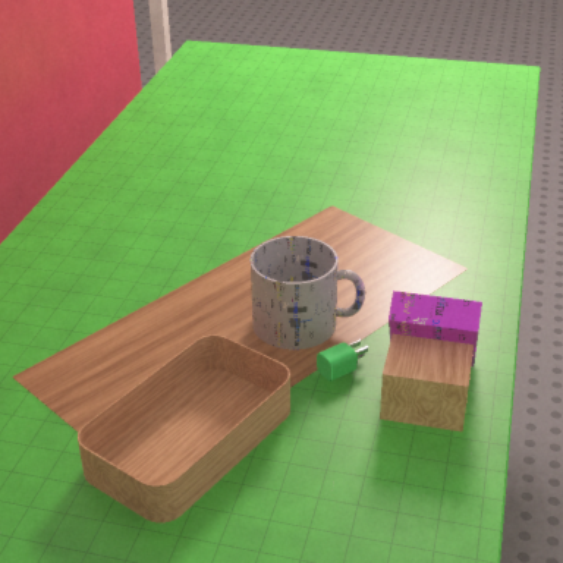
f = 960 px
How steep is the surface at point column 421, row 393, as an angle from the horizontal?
90°
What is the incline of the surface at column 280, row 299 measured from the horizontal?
90°
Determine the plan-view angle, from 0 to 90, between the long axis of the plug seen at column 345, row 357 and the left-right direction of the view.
34°
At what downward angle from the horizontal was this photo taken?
34°
